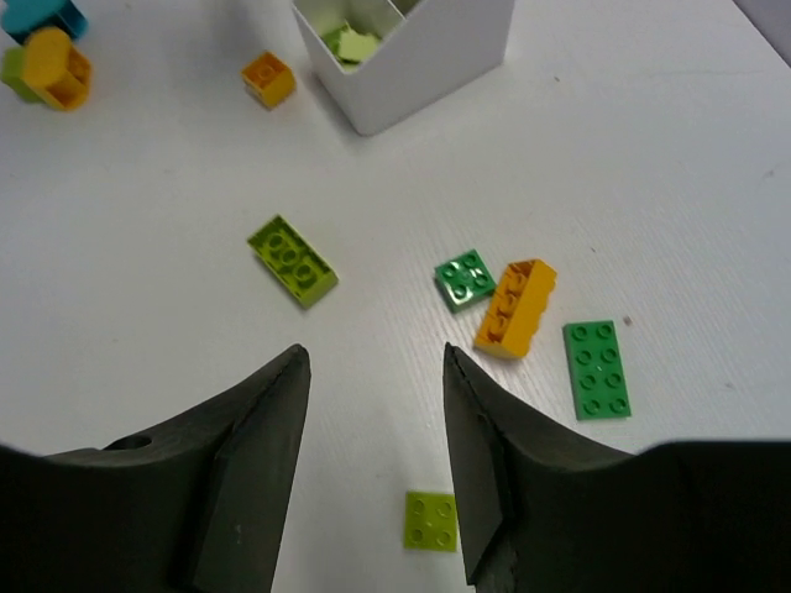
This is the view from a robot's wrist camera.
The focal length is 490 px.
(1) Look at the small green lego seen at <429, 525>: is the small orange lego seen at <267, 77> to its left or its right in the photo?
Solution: left
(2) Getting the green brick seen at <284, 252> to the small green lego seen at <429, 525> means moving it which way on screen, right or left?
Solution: right
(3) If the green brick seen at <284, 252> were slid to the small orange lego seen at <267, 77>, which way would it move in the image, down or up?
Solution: up
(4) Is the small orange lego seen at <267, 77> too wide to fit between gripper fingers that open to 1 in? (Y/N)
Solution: Y
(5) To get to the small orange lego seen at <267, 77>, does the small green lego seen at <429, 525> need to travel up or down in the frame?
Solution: up
